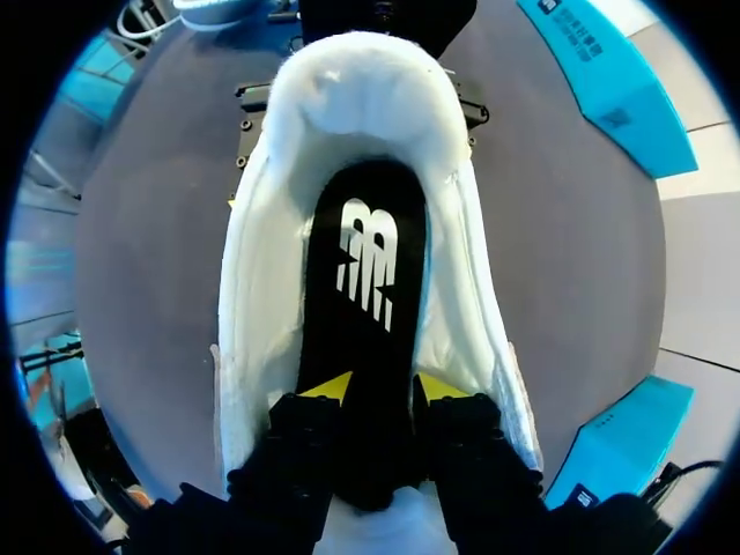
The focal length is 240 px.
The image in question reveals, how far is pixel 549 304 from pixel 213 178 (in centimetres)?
28.2

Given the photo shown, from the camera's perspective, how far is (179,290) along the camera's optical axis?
130 millimetres

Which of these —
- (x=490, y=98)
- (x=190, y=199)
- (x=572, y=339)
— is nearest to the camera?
(x=190, y=199)

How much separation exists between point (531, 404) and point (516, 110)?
0.28 metres

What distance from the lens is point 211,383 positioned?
0.14 meters

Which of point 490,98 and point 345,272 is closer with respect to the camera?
point 345,272

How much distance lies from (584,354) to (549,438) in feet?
0.34

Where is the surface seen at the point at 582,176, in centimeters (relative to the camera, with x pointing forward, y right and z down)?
(17.7, 21.0, -11.6)

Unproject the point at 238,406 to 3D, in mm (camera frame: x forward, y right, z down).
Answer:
(63, -49, 40)

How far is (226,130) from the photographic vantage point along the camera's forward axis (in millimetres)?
127

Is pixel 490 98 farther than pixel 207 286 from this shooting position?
Yes

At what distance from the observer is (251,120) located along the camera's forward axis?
8.6cm

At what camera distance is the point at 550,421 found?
0.19m

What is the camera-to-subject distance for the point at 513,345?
0.17 m

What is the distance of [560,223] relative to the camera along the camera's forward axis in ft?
0.56

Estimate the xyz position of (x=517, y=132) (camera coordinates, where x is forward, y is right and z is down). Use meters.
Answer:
(0.162, 0.117, -0.135)

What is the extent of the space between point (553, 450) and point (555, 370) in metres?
0.13

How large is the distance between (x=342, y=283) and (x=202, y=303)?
11.0cm

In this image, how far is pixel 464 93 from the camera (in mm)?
91

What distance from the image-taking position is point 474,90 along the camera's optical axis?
0.302 feet

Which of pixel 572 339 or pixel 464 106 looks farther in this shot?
pixel 572 339

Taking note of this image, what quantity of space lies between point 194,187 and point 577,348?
0.36m

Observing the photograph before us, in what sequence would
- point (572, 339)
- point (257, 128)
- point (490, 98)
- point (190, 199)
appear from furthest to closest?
point (572, 339) > point (490, 98) > point (190, 199) > point (257, 128)
